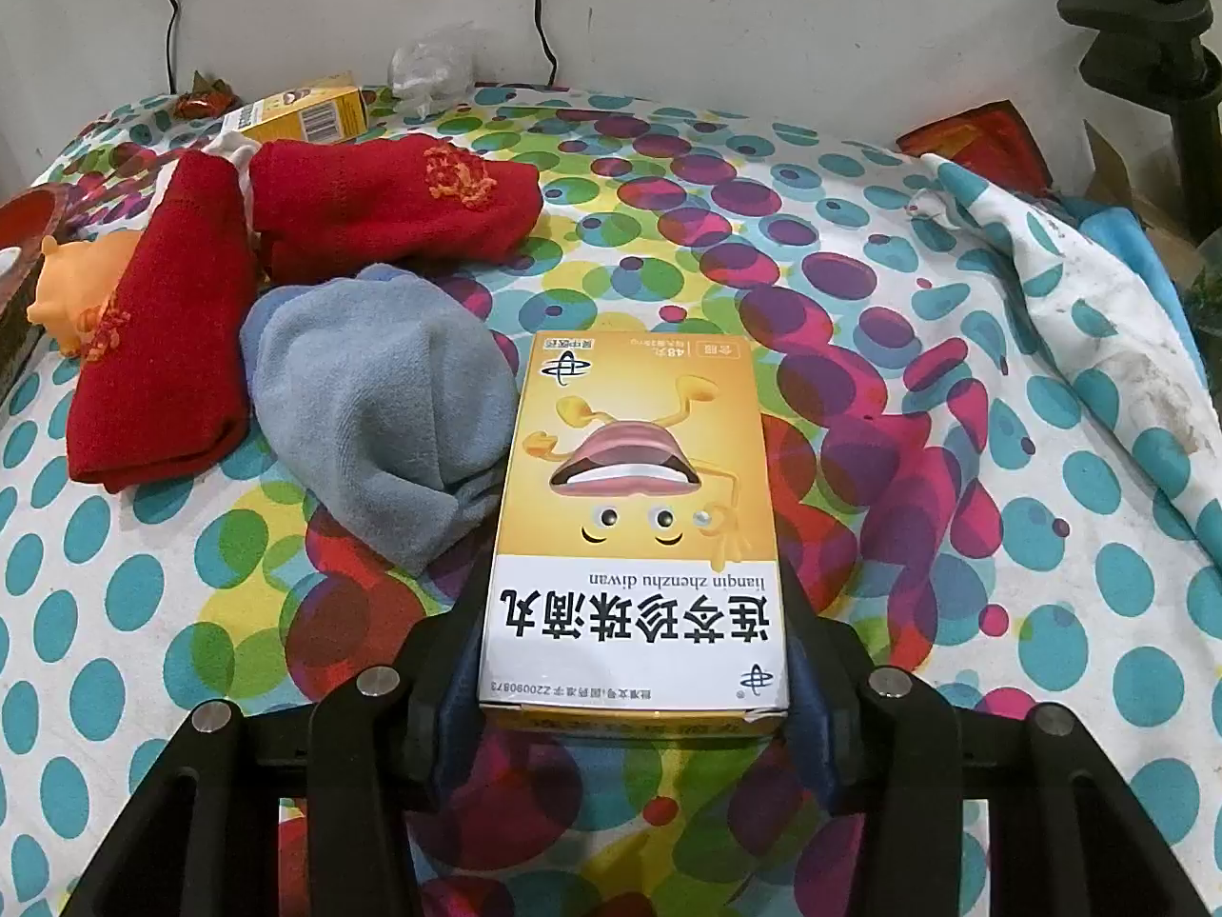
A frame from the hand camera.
What's the depth to the grey-blue sock in mm? Return JSON. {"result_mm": 105}
How much is the width of the yellow medicine box at [637, 528] in mm? Return JSON. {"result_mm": 50}
Is the small yellow box at [308, 113] nearer the camera than the yellow medicine box at [637, 528], or is it the reverse? Return JSON. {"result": "yellow medicine box"}
How far apart are the small yellow box at [308, 113] and the grey-blue sock at [380, 404] in real space, point to point in mm? Return JSON. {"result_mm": 251}
